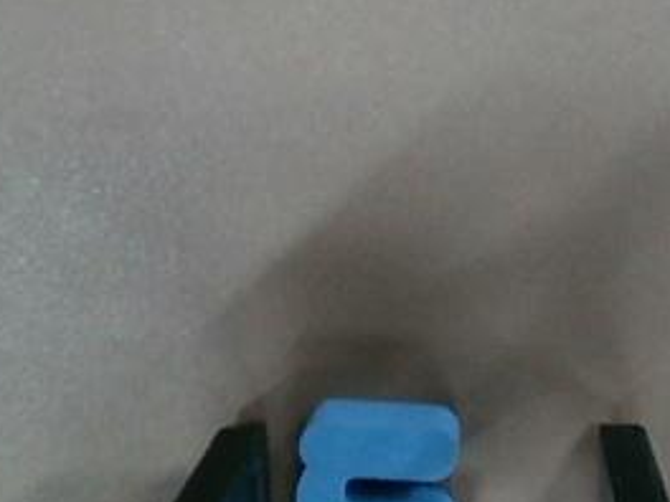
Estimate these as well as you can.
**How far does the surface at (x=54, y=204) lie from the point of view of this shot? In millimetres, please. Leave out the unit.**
159

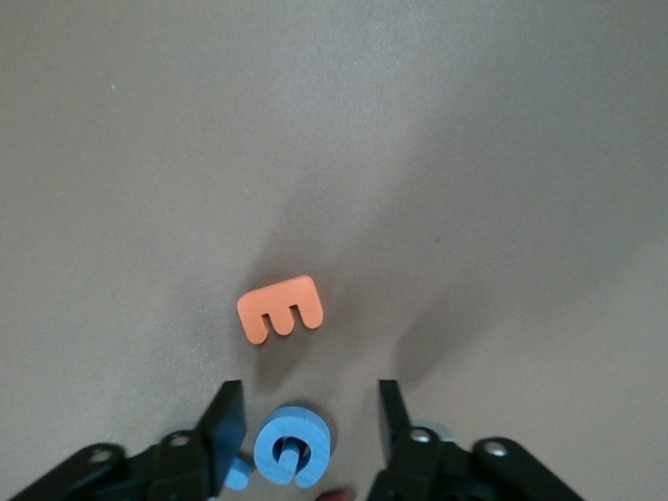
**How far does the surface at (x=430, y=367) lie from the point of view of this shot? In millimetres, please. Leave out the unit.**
169

